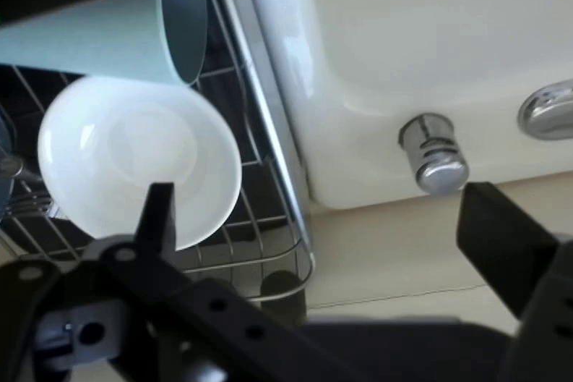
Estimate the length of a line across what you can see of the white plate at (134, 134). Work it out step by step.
True size ≈ 13.8 cm
Edge pixels: (37, 149), (241, 175)
Size in the image = √((241 - 37)² + (175 - 149)²) = 206 px
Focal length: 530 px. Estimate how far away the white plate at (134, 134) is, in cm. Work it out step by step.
Distance from the camera = focal length × true size / size in the image = 530 × 13.8 / 206 = 35.5 cm
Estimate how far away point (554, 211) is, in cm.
48.3
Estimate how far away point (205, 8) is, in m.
0.345
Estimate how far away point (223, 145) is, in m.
0.358
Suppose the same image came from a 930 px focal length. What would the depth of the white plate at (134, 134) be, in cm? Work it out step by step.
Distance from the camera = focal length × true size / size in the image = 930 × 13.8 / 206 = 62.3 cm
